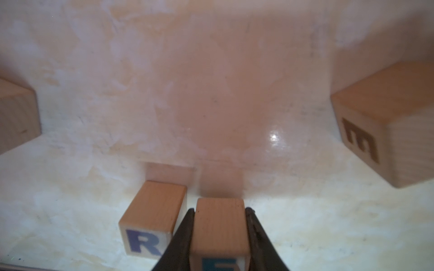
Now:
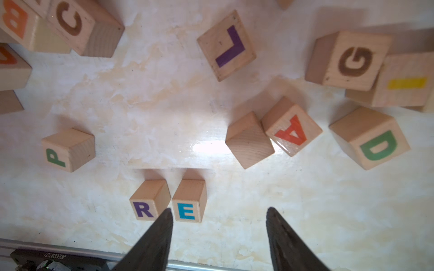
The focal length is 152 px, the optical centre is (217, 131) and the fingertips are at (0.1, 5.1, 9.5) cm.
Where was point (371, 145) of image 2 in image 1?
out of view
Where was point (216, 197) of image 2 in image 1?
[264, 213]
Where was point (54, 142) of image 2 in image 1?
out of view
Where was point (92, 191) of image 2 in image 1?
[41, 193]
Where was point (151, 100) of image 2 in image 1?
[172, 13]
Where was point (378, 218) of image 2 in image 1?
out of view
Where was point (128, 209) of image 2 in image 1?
[108, 223]
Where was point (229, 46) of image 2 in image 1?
out of view
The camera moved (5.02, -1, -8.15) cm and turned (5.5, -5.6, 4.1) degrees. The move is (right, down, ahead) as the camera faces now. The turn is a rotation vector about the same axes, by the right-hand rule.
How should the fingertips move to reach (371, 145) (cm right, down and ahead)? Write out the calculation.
In image 1: out of view, so can't triangulate
Depth ≈ 10.9 cm
Right of the camera = (x - centre x) × depth / focal length = (371 - 217) × 10.9 / 152 = 11.0 cm
Down from the camera = (y - centre y) × depth / focal length = (145 - 131) × 10.9 / 152 = 1.0 cm
Offset = (right, down, depth) - fingertips = (11.0, 1.0, 10.9) - (0.1, 5.1, 9.5) = (10.9, -4.1, 1.4) cm
Between the fingers? no
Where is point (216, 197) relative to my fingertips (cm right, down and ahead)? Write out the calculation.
In image 1: (264, 213)
Lens distortion: small
Corrected for the turn = (264, 213) rotated by (-5.5, 5.6, -4.1) degrees = (291, 232)
Disparity in x = 291 - 216 = 75 px
Pixels from centre = 291 - 217 = 74 px
Depth = (focal length × move right - pixels from centre × move ahead) / disparity = (152 × 5.02 - 74 × (-8.15)) / 75 = (763.04 - (-603.1)) / 75 = 1366.14 / 75 = 18.2 cm
Right of the camera ≈ -0.1 cm
Down from the camera ≈ 7.4 cm
Offset = (right, down, depth) - fingertips = (-0.1, 7.4, 18.2) - (0.1, 5.1, 9.5) = (-0.2, 2.3, 8.7) cm
Between the fingers? no
